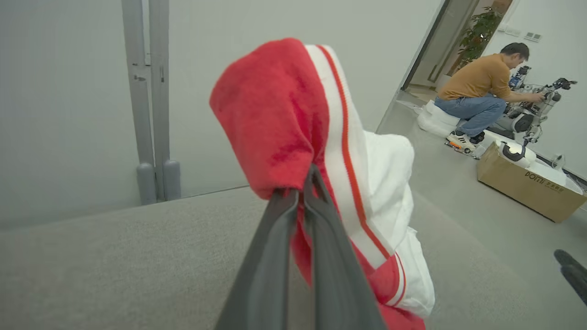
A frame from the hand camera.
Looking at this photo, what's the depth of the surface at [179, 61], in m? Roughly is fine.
0.52 m
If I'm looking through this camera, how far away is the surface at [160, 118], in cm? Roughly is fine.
57 cm
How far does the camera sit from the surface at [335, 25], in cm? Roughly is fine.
68 cm
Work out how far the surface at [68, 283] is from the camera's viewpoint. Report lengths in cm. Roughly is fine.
24 cm
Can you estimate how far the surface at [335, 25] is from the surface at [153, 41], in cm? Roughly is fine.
50 cm
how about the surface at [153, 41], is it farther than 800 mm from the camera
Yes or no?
No
